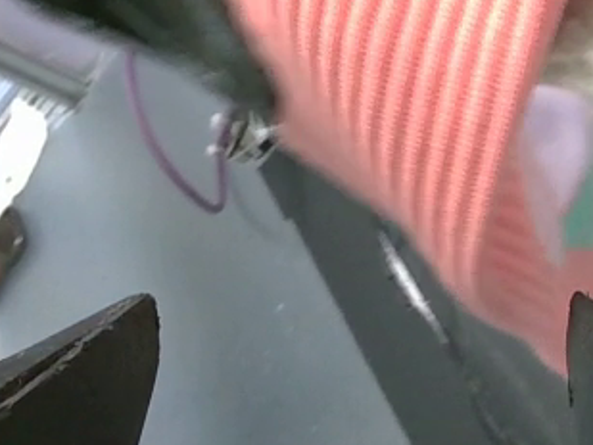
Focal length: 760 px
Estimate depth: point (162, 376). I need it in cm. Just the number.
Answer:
64
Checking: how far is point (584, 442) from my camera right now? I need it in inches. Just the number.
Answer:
5
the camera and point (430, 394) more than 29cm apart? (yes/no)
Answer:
yes
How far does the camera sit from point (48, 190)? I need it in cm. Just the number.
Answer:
87
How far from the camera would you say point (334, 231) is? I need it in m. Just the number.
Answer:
0.55
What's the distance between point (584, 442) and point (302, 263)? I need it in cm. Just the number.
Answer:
44
